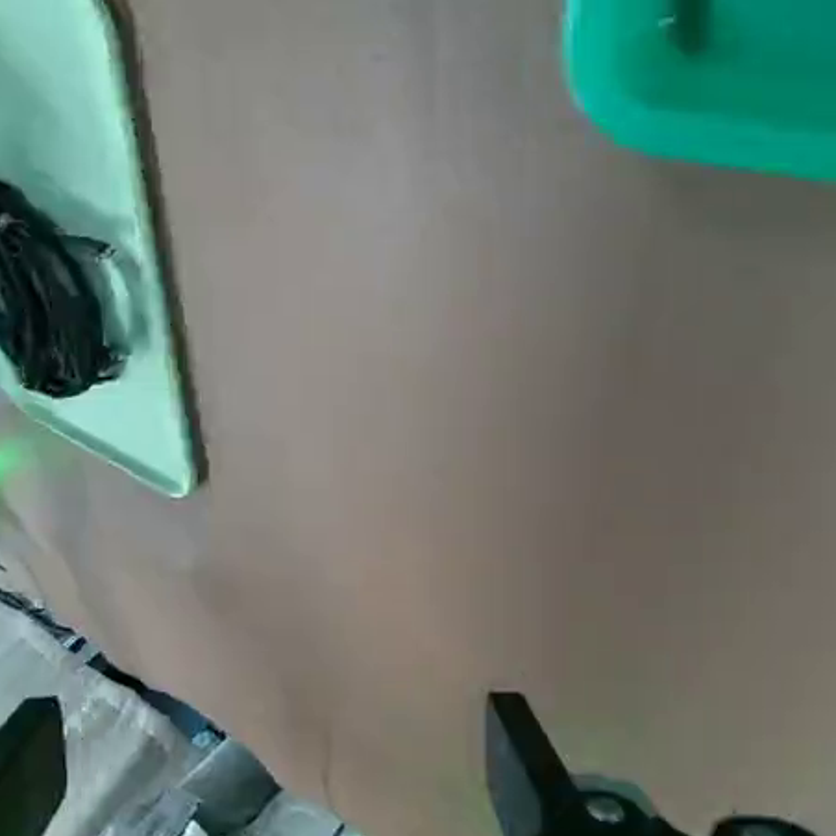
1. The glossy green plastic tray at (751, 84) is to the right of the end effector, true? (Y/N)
Y
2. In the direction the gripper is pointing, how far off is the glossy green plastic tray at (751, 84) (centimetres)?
around 8.4 centimetres
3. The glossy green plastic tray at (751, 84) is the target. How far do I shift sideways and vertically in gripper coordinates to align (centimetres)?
right by 14.2 centimetres / up by 15.9 centimetres
